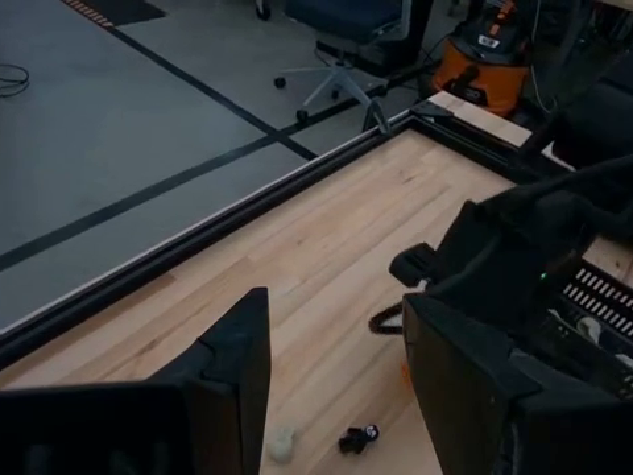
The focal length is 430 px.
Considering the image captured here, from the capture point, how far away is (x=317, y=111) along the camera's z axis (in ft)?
8.326

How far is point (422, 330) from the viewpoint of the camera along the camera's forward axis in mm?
89

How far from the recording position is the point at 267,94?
2.609 m

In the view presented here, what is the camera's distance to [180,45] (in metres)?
2.943

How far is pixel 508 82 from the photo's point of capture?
94.26 inches

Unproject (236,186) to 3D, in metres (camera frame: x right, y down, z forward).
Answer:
(-0.360, -0.229, 1.939)

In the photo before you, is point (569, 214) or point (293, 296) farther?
point (293, 296)

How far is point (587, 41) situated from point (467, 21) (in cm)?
163.1

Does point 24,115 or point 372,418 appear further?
point 24,115

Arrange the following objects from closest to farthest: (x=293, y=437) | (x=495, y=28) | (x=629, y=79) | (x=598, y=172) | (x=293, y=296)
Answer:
1. (x=598, y=172)
2. (x=629, y=79)
3. (x=293, y=437)
4. (x=293, y=296)
5. (x=495, y=28)

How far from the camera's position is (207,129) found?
2.252 m

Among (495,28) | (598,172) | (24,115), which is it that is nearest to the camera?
(598,172)

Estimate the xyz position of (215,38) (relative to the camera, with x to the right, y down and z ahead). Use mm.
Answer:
(-735, -1446, 3119)

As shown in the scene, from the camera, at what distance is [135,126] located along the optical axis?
7.157 feet

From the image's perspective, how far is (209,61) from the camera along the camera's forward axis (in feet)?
9.302

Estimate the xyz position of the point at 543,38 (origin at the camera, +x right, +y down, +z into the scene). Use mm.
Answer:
(1748, -1525, 3249)

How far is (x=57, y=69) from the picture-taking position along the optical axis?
2490mm

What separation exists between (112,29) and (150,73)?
0.728 metres

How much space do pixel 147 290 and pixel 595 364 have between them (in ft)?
1.385

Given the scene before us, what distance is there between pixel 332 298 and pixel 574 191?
271 mm

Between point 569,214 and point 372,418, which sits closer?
point 569,214

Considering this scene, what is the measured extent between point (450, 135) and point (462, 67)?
1.952 meters

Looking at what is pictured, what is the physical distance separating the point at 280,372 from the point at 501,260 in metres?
0.237
